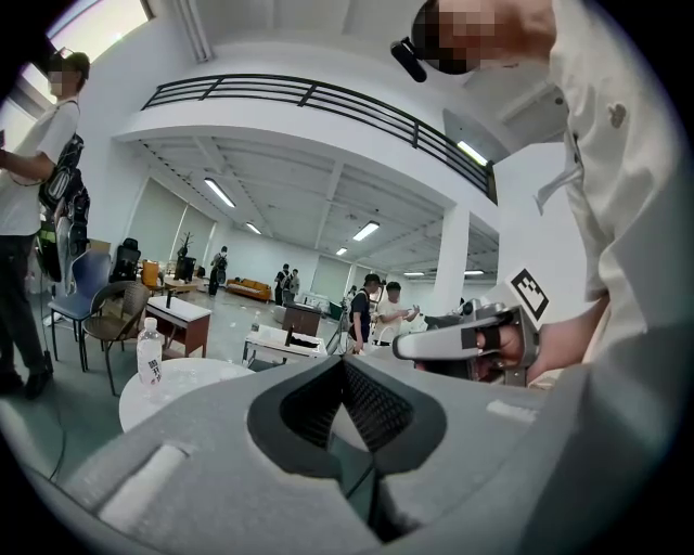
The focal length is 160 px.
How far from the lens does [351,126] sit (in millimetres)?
1451

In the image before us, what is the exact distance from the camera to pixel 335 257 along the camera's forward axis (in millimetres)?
5121

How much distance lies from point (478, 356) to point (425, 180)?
2.067 meters

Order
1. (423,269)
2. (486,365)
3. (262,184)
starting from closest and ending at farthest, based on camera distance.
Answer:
1. (486,365)
2. (262,184)
3. (423,269)

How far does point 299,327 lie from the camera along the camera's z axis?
11.710 ft

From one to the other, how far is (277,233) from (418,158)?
440.9 cm

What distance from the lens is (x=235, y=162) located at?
2168 millimetres

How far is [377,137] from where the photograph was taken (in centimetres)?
151.1

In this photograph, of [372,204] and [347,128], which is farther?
[372,204]

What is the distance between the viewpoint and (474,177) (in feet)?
6.921

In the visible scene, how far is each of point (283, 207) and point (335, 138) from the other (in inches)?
107.68

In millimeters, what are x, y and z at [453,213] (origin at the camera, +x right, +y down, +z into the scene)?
(1391, -775, 1765)

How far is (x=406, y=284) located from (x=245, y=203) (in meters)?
5.497

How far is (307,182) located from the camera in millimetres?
2578

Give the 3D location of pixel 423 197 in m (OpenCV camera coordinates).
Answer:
(1.223, -1.171, 2.222)

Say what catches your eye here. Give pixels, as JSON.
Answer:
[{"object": "bottle", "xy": [150, 352]}]

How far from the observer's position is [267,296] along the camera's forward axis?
479.8 centimetres

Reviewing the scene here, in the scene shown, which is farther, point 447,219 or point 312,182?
point 312,182
